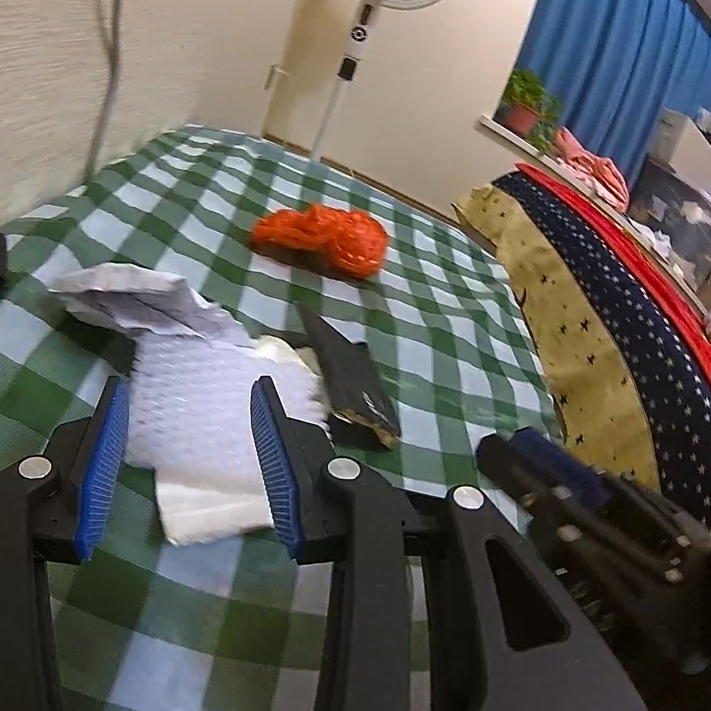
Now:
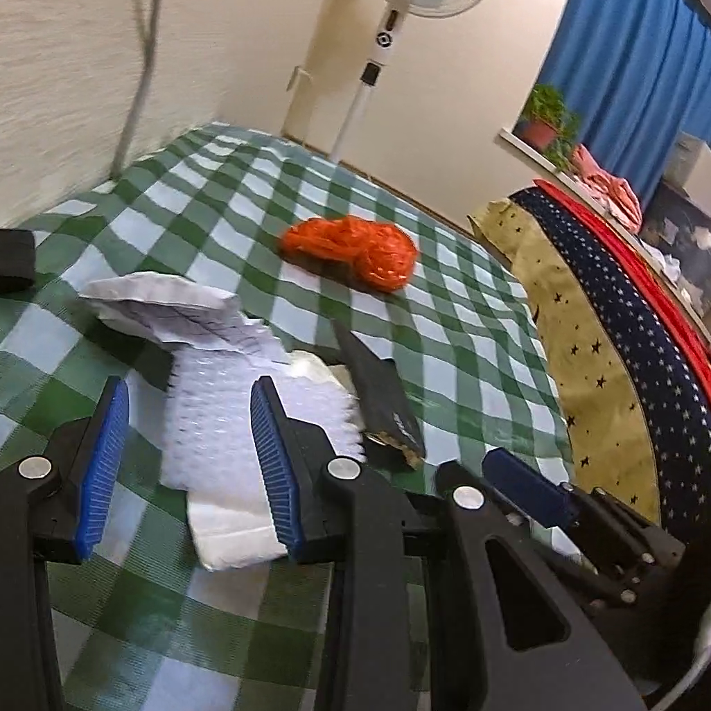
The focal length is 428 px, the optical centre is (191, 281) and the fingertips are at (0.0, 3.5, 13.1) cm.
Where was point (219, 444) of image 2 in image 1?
[179, 422]
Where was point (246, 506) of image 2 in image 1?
[214, 485]
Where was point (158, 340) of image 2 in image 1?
[120, 327]
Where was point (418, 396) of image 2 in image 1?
[393, 377]
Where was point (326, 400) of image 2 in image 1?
[290, 380]
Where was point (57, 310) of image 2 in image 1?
[29, 306]
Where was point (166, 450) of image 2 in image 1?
[129, 430]
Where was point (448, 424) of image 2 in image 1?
[425, 404]
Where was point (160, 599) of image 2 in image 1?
[130, 576]
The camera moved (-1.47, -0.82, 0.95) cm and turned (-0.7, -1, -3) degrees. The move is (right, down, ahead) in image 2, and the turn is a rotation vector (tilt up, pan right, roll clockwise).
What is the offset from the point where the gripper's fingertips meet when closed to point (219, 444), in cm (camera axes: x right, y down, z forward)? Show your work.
Match in image 1: (179, 422)
Lens distortion: small
Without the rotation = (179, 422) rotated by (0.7, 1, 3) degrees = (179, 416)
Shift in x = 179 - 219 = -40 px
Pixels from centre = 179 - 191 = -12 px
Depth = (focal length * move right - pixels from centre * move ahead) / shift = (428 * (-1.47) - (-12) * 0.95) / (-40) = (-629.16 - (-11.4)) / (-40) = -617.76 / (-40) = 15.4 cm
Right of the camera ~ 1.1 cm
Down from the camera ~ 6.2 cm
From the fingertips = (right, down, depth) - fingertips = (1.1, 6.2, 15.4) - (0.0, 3.5, 13.1) = (1.1, 2.7, 2.3) cm
Between the fingers? no
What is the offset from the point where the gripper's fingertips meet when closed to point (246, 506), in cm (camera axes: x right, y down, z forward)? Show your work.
Match in image 1: (214, 485)
Lens distortion: too large to triangulate
Estimated depth ~ 15.2 cm
Right of the camera ~ 2.2 cm
Down from the camera ~ 8.9 cm
From the fingertips = (right, down, depth) - fingertips = (2.2, 8.9, 15.2) - (0.0, 3.5, 13.1) = (2.2, 5.4, 2.1) cm
Between the fingers? no
